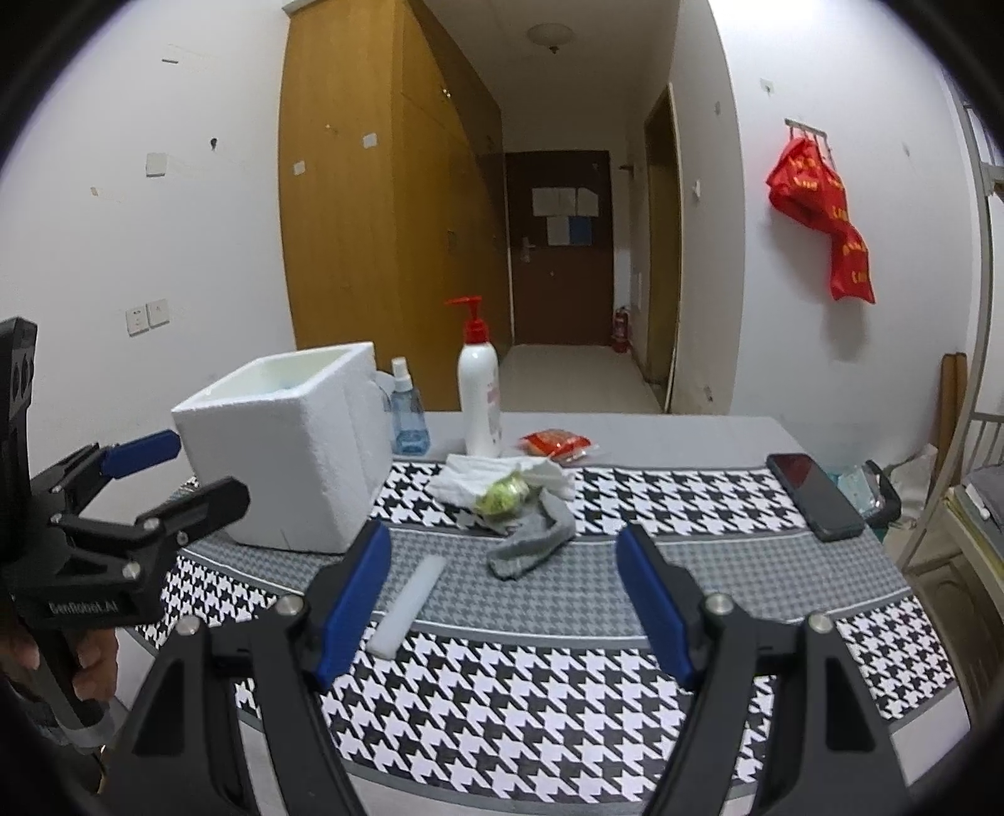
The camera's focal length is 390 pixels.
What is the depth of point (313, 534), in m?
0.316
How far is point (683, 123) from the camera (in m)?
1.305
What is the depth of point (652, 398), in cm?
254.2
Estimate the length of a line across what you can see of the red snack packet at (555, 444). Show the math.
Actual span ≈ 8.0 cm
Opposite edges: (526, 435), (585, 454)
Span in the image = sqrt((585 - 526)^2 + (454 - 435)^2) = 62 px
